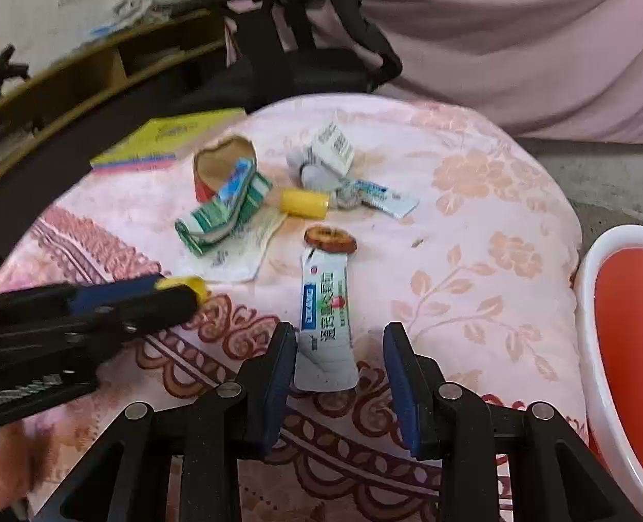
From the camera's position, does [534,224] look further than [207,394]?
Yes

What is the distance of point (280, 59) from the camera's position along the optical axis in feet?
1.45

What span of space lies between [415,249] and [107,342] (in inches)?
6.01

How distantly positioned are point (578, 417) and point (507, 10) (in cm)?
98.3

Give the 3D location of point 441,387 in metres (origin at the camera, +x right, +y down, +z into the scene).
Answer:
(0.033, 0.036, 0.079)

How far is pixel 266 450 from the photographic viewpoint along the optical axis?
0.228 ft

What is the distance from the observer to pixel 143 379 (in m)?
0.13

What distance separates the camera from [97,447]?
2.06 inches

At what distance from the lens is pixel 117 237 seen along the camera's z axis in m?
0.21

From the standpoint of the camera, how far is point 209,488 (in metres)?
0.05

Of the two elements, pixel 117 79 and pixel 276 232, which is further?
pixel 117 79

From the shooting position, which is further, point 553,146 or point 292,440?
point 553,146

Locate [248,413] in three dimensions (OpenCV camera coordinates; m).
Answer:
(-0.020, 0.040, 0.075)

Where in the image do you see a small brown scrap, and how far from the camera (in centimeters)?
(331,240), 16.8 centimeters

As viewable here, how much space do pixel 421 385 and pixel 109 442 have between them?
85mm

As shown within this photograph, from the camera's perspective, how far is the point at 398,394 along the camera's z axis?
89 mm

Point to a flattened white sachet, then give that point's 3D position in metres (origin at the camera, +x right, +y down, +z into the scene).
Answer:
(325, 327), at (0.002, 0.028, 0.130)

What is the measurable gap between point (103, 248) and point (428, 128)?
29.0 centimetres

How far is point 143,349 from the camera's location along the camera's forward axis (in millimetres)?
138
